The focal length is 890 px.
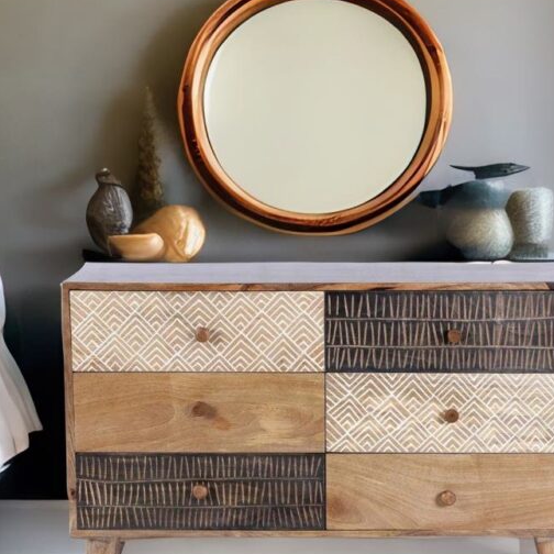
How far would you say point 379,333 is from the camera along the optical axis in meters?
1.76

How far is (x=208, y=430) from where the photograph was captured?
1.78 meters

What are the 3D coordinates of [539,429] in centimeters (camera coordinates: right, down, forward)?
(53, 31, 175)

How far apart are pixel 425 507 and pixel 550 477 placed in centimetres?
26

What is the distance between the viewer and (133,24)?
2.15m

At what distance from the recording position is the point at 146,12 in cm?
215

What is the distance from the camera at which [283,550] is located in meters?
2.14

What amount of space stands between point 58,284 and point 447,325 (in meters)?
0.97

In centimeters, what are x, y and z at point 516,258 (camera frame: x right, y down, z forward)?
(54, -4, 200)

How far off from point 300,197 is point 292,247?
0.13 m

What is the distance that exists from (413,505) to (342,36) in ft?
3.55

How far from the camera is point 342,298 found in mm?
1757

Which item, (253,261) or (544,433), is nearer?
(544,433)

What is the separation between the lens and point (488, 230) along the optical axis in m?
1.96

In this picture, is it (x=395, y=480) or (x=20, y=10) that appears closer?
(x=395, y=480)

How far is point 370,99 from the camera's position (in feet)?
6.90

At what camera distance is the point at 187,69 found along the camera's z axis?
2090 millimetres

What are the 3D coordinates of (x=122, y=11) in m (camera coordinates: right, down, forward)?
(-0.36, -0.62, 2.15)

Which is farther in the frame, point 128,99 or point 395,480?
point 128,99

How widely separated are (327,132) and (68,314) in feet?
2.45

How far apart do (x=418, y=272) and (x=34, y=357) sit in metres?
0.96
